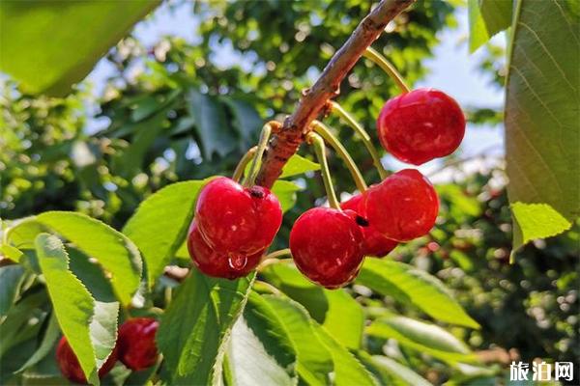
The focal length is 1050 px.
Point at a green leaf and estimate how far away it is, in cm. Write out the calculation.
Pixel: (414, 289)
Opposite edges: (363, 264), (478, 325)
Size in the image = sqrt((478 - 363)^2 + (325 - 264)^2) = 130 px
Physical size: about 4.3 cm
Depth = focal length * physical size / size in the image = 1050 * 4.3 / 130 = 34.7 cm
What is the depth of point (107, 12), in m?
0.13
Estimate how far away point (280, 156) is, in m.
0.27
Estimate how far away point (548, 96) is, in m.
0.26
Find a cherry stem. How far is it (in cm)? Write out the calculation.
Pixel: (362, 136)
Opposite edges: (334, 101), (388, 176)
Size in the image = sqrt((388 - 334)^2 + (176 - 101)^2) = 92 px
Physical size: about 2.4 cm
Depth = focal length * physical size / size in the image = 1050 * 2.4 / 92 = 27.4 cm
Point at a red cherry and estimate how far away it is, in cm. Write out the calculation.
Pixel: (420, 125)
Opposite edges: (378, 131), (464, 120)
Size in the image = sqrt((464 - 378)^2 + (131 - 120)^2) = 87 px
Physical size: about 2.2 cm
Depth = focal length * physical size / size in the image = 1050 * 2.2 / 87 = 26.6 cm
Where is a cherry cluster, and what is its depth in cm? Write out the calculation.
Pixel: (334, 228)
Opposite edges: (197, 266), (462, 137)
Size in the image = sqrt((462 - 197)^2 + (266 - 137)^2) = 295 px
Physical size: about 7.5 cm
Depth = focal length * physical size / size in the image = 1050 * 7.5 / 295 = 26.7 cm
